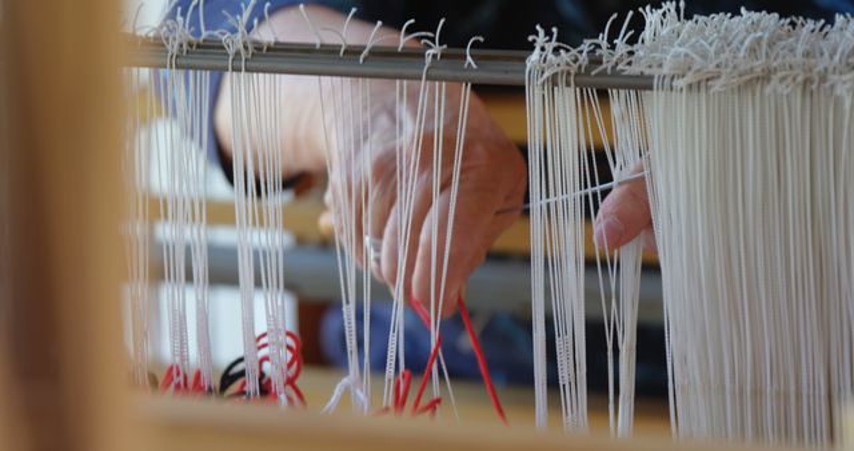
What's the z-distance of the metal rod near (368, 66) from the camera?
1) 28 cm
2) 102 cm
3) 44 cm
4) 67 cm
2
What's the z-distance of the spot at pixel (578, 84) from the camera?
1) 50 cm
2) 198 cm
3) 100 cm
3
What's the z-distance of the spot at pixel (577, 76) from the camera?
1) 62 cm
2) 100 cm
3) 39 cm
2
What's the z-distance of the spot at pixel (100, 139) from the camera?
1) 98 cm
2) 57 cm
2
